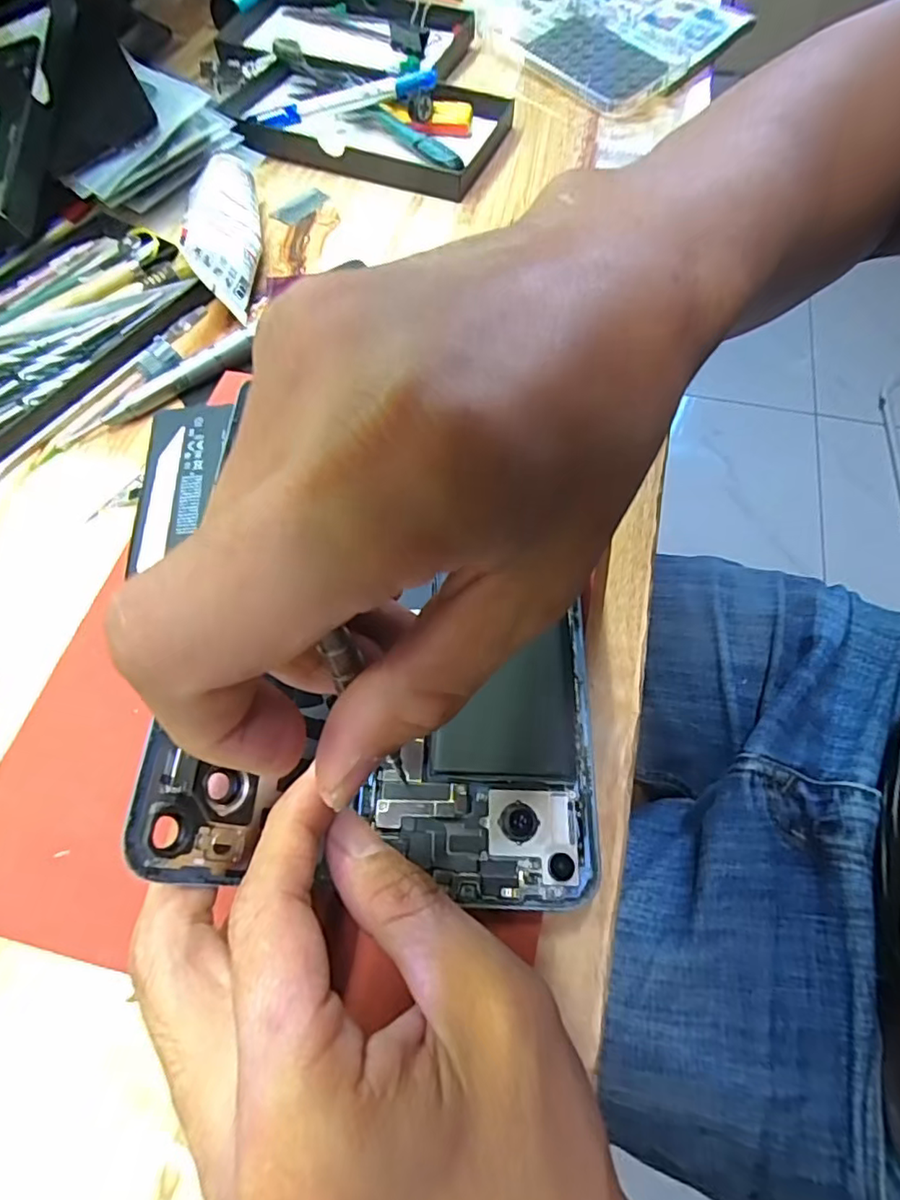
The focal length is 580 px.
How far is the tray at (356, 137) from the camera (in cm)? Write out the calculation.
Edge pixels: (229, 101), (496, 154)
Actual size: about 17.9 cm
Apparent size = sqrt((496 - 229)^2 + (154 - 101)^2) = 272 px
Distance from the camera = focal length * actual size / apparent size = 580 * 17.9 / 272 = 38.2 cm
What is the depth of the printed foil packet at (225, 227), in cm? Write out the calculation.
Edge pixels: (217, 153), (244, 323)
Actual size: about 9.5 cm
Apparent size = sqrt((244 - 217)^2 + (323 - 153)^2) = 172 px
Distance from the camera = focal length * actual size / apparent size = 580 * 9.5 / 172 = 32.0 cm
